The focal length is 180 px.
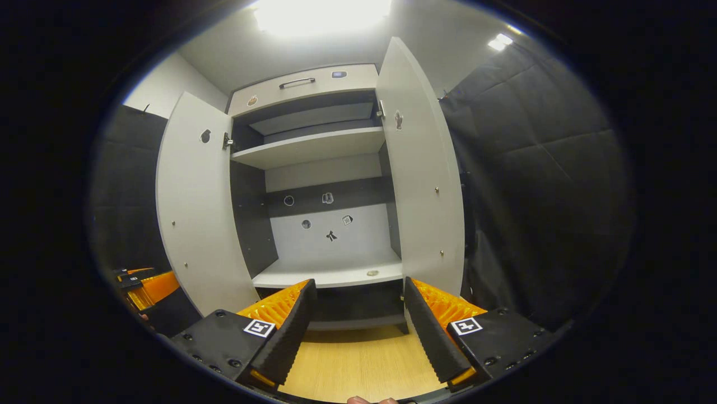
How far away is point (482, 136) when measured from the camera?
737 mm

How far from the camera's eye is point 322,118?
598mm

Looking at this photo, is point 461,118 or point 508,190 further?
point 461,118

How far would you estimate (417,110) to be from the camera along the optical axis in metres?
0.226

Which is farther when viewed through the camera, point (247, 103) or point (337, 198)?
point (337, 198)

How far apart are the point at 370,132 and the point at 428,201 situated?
0.288 metres

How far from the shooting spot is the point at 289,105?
0.440 m

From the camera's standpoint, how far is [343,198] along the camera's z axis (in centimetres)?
71.4

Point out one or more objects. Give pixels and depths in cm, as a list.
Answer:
- shoe cabinet (313, 90): 41.9 cm

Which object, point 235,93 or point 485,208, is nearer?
point 235,93

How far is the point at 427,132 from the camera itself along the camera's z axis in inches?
8.59

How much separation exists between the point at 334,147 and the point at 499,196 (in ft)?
2.788

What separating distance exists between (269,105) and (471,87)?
3.502 ft

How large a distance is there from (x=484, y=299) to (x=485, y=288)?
0.293 ft

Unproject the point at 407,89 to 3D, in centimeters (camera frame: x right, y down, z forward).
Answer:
(8.0, -22.2, 23.5)

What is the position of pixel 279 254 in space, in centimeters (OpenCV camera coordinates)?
(-34.5, 23.4, 69.7)

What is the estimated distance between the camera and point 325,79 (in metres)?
0.419

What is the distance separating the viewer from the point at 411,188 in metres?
0.336
